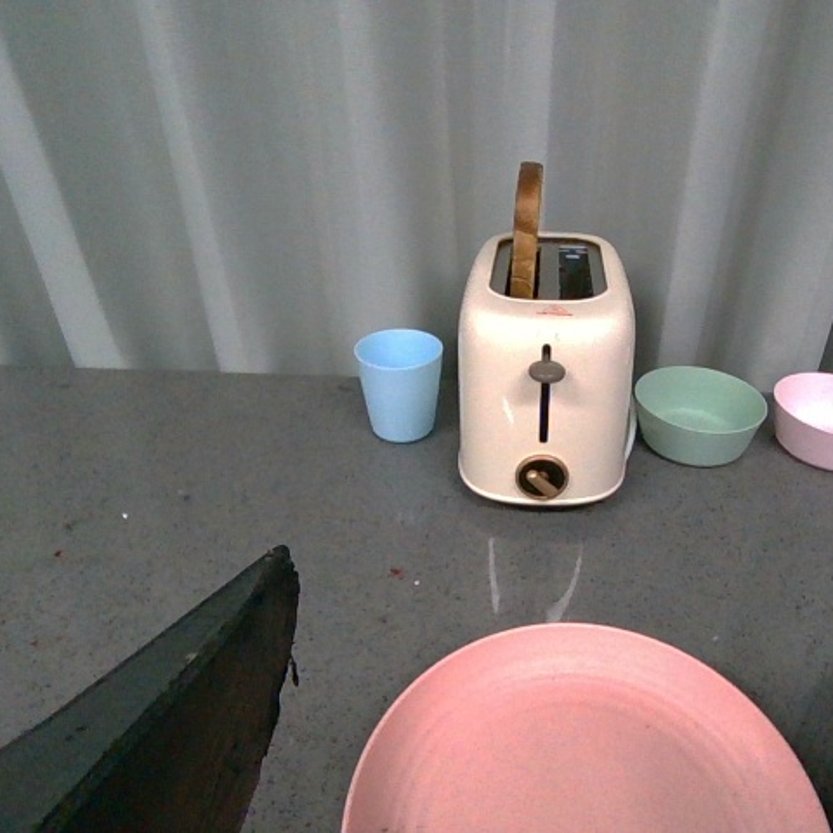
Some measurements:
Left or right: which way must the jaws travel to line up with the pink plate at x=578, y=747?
right
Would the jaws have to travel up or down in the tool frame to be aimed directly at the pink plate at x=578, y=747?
down
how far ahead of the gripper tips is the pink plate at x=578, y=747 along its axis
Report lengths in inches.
6.6
